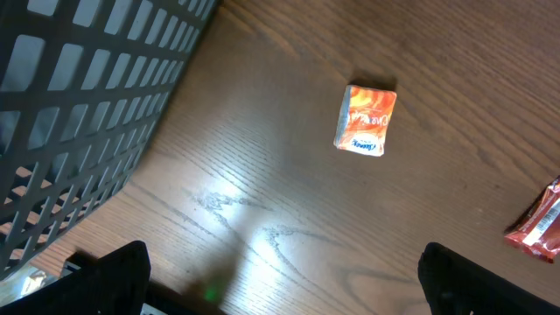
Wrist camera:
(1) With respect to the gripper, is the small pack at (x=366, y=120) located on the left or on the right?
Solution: right
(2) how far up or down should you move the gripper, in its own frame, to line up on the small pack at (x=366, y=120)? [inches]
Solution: down 1.2
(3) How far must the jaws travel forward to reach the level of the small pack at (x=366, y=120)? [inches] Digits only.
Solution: 9.2
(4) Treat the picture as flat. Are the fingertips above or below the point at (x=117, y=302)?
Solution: above
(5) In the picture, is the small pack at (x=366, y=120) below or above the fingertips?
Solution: above
